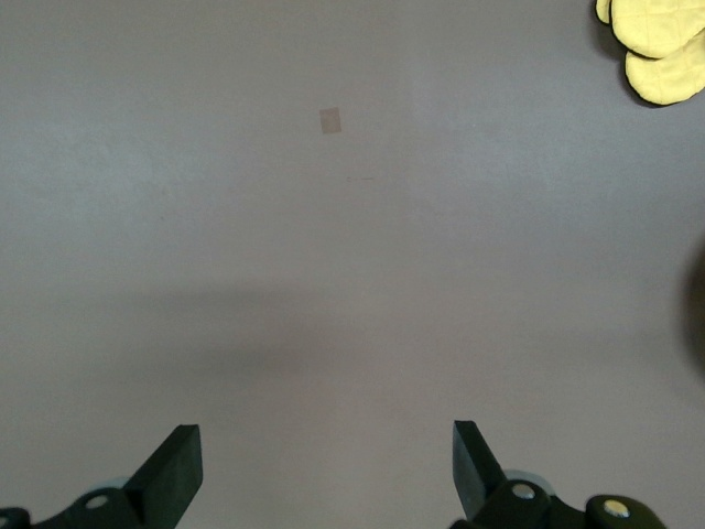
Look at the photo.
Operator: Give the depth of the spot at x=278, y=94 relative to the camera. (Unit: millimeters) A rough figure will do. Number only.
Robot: 527
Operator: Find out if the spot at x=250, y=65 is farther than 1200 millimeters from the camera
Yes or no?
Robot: no
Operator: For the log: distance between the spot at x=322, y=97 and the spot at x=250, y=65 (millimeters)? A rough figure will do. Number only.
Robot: 97
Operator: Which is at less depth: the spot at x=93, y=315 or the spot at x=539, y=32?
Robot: spot at x=539, y=32
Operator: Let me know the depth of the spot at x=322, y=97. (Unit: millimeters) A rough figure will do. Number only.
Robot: 525
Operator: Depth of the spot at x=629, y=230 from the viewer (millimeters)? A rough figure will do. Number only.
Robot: 529
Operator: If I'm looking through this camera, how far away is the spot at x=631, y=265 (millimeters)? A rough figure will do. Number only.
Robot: 535
